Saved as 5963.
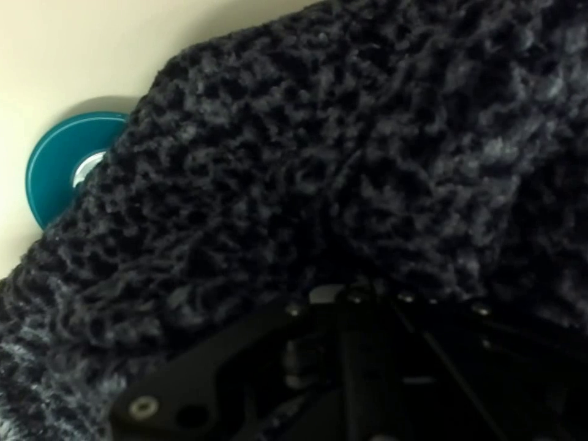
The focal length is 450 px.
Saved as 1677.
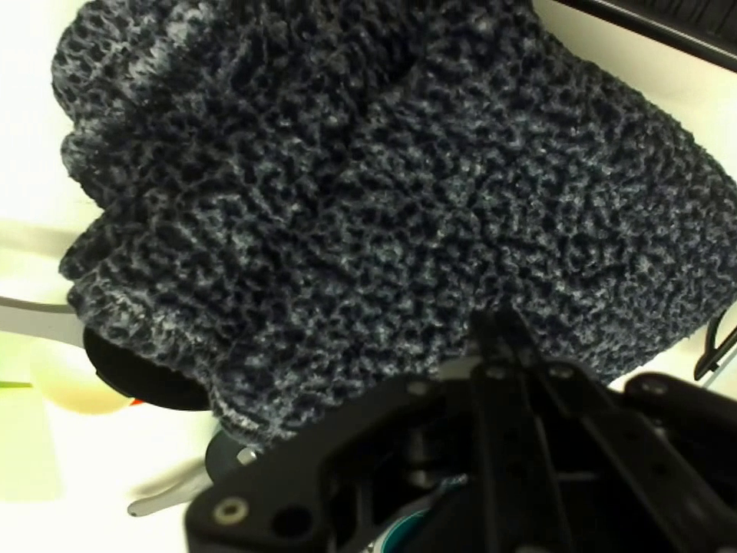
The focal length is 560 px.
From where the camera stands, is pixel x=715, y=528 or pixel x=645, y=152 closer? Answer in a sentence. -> The nearer to the camera, of pixel x=715, y=528 and pixel x=645, y=152, is pixel x=715, y=528.
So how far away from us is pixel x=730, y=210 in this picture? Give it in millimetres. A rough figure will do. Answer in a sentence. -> Measured from the camera, pixel x=730, y=210 is 304 millimeters away.
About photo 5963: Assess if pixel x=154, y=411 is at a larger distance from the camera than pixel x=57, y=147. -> no
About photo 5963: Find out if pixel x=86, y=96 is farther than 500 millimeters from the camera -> no
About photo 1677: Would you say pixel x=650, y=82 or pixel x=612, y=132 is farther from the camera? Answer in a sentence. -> As for pixel x=650, y=82 and pixel x=612, y=132, the farther away is pixel x=650, y=82.
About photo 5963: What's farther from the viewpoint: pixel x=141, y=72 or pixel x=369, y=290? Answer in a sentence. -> As for pixel x=141, y=72 and pixel x=369, y=290, the farther away is pixel x=141, y=72.
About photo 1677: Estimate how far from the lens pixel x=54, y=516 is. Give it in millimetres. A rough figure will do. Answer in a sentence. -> The depth of pixel x=54, y=516 is 564 millimeters.
